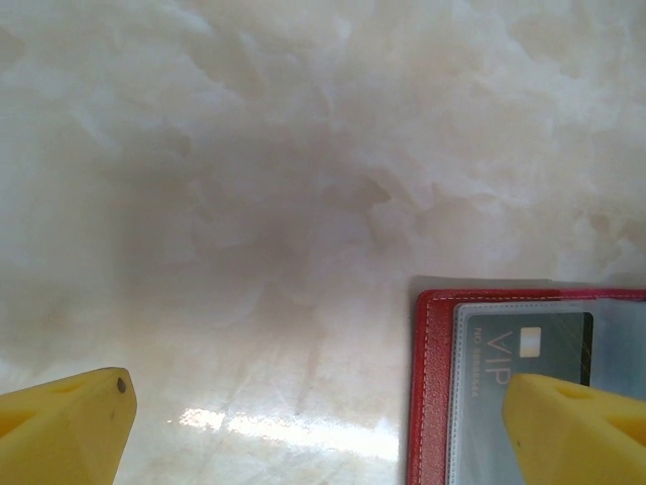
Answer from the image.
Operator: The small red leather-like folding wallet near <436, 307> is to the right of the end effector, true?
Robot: yes
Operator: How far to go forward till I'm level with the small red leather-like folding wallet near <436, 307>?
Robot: approximately 0.052 m
